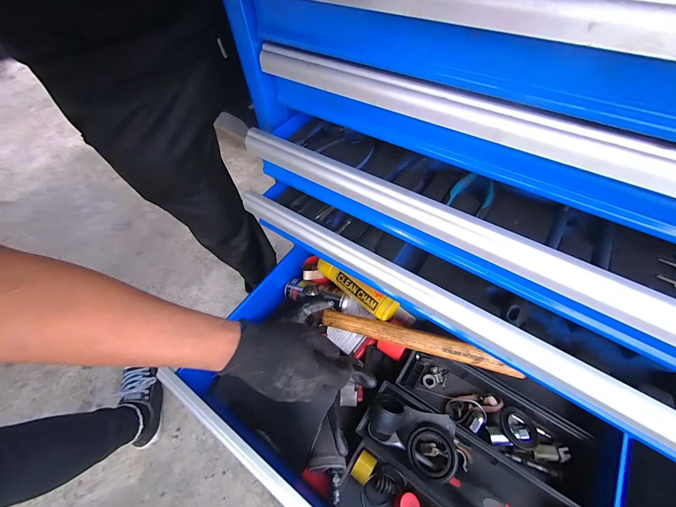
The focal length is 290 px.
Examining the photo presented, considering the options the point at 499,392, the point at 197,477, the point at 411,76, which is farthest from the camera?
the point at 197,477

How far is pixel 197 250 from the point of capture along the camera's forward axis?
3.849 feet

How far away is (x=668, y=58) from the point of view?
160 millimetres

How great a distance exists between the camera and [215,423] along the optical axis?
1.280 feet

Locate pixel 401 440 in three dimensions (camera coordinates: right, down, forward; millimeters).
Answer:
(100, 293, 450)

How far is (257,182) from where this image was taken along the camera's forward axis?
1.406m

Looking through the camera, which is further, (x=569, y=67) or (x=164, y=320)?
(x=164, y=320)

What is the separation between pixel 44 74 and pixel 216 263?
803 millimetres

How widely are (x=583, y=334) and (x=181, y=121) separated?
0.644 m

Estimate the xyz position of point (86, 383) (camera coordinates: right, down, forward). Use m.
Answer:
(-0.793, 0.410, 0.906)

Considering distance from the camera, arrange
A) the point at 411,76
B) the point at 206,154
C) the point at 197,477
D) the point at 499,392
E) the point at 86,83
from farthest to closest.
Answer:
the point at 197,477
the point at 206,154
the point at 499,392
the point at 86,83
the point at 411,76

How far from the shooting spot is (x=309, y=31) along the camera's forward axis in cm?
29.6

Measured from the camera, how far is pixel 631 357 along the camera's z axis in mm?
310

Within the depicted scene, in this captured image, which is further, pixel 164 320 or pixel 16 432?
pixel 16 432

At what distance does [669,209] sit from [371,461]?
1.501 ft

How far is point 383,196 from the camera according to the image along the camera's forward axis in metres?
0.311

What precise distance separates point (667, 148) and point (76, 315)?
0.462 m

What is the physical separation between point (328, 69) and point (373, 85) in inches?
2.25

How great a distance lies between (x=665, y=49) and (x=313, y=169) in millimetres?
279

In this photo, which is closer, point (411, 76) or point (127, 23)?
point (411, 76)

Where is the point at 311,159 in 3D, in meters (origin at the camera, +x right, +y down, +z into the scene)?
(-0.032, -0.112, 0.341)

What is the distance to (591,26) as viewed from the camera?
16.8cm

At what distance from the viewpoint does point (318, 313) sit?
0.557 metres
